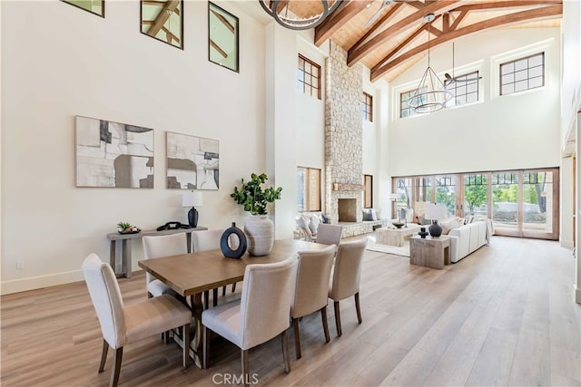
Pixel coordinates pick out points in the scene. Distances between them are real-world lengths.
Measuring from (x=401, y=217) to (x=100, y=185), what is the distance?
27.6ft

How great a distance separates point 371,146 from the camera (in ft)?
34.1

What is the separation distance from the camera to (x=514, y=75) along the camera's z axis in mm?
8219

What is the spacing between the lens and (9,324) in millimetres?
2602

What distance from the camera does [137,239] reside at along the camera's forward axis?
4488 millimetres

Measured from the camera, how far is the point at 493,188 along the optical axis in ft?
27.6

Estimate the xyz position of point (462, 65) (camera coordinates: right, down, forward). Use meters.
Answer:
(6.02, -4.48, 9.09)

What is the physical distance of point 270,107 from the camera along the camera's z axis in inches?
247

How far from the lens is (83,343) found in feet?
7.41

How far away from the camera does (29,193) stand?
3.49m

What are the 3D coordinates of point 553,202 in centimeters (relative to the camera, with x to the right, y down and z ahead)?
(753, 26, 744)

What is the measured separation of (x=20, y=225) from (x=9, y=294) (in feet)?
2.91

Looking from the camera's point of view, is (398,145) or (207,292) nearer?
(207,292)

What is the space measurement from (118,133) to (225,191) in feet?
7.35

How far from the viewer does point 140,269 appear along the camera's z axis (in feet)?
14.6

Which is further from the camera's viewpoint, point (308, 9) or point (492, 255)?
point (308, 9)

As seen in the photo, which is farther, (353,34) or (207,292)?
(353,34)

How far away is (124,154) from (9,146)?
128cm

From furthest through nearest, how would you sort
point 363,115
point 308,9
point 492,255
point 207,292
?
1. point 363,115
2. point 308,9
3. point 492,255
4. point 207,292

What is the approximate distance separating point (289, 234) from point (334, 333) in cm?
418

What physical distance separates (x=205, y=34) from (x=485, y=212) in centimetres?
953

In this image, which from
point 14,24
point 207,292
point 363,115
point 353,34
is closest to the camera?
point 207,292

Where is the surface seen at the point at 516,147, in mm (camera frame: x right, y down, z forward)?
(6922, -1421, 7969)
